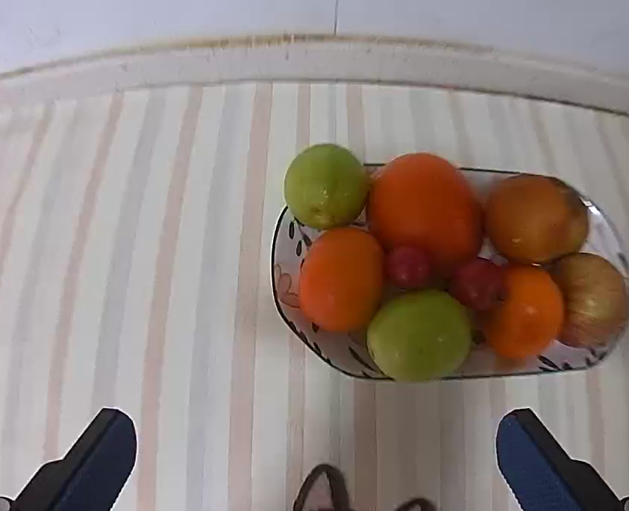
Of the spot at pixel x=275, y=46 and the spot at pixel x=448, y=244, the more distant from the viewpoint is the spot at pixel x=275, y=46.
Relative to the camera, the spot at pixel x=600, y=12 sits at a depth of 11.9 in.
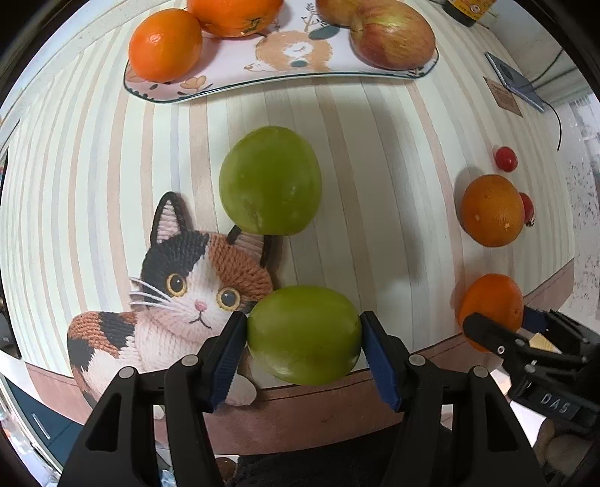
Relative to the camera, the spot at pixel x=464, y=317 sits at a depth of 5.3 in.
